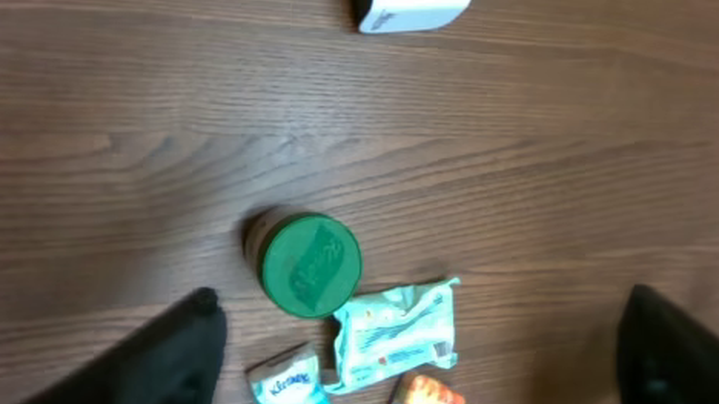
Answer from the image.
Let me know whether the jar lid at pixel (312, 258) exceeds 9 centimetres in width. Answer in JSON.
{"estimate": false}
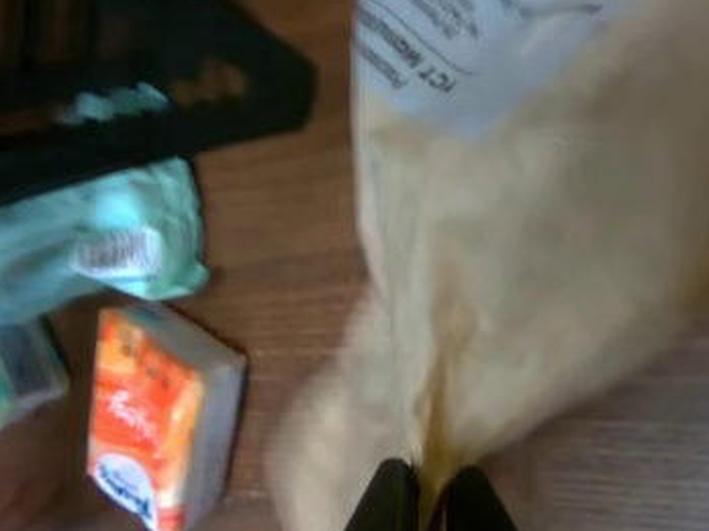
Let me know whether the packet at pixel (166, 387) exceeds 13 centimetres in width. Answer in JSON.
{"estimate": false}
